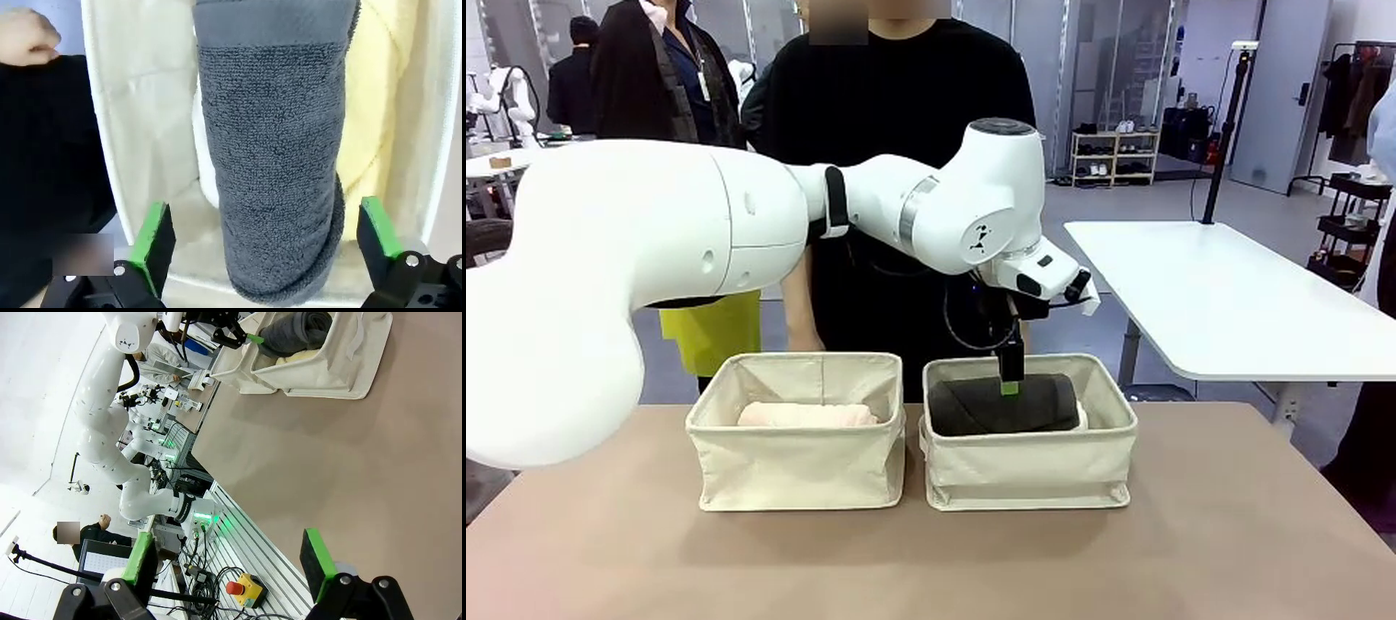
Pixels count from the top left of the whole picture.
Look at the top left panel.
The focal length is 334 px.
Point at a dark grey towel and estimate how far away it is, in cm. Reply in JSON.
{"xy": [274, 147], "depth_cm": 15.7}
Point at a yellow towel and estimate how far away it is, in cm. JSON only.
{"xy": [375, 55], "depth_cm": 20.1}
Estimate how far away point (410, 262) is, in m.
0.090
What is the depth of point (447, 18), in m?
0.145
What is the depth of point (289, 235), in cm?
17.3
